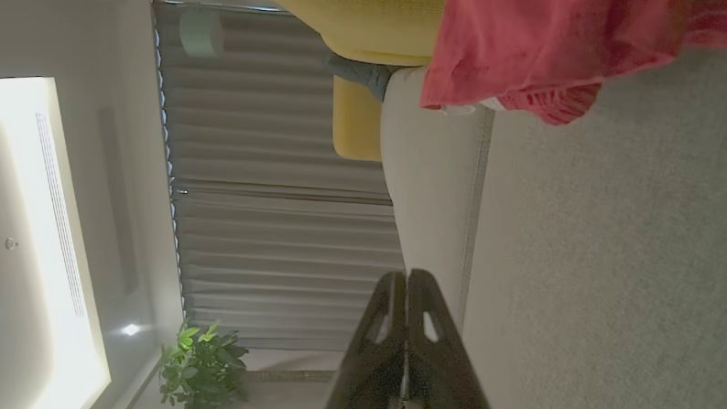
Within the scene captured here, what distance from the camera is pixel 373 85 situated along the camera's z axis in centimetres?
251.1

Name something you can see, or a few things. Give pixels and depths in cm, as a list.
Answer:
- potted plant [200,373]: 355.8 cm

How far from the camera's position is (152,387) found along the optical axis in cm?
390.0

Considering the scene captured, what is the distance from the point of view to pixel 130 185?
13.149ft

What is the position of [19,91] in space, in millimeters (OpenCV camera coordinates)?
(-1915, -628, 2701)

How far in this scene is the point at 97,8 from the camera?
11.409 feet

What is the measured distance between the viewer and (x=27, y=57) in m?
2.789

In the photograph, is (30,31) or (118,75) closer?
(30,31)

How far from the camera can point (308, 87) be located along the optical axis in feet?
12.559

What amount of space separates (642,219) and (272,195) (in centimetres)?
398.1

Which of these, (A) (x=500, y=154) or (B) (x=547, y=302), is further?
(A) (x=500, y=154)

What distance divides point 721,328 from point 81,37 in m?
3.918

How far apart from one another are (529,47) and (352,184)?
3869 millimetres

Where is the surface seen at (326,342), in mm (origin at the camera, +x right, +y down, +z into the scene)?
(-371, 1384, 4442)

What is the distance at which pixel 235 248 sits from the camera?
419.3 centimetres

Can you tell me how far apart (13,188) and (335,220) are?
2.236 metres

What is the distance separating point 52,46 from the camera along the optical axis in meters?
3.001

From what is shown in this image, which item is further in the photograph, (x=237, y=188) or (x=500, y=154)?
(x=237, y=188)
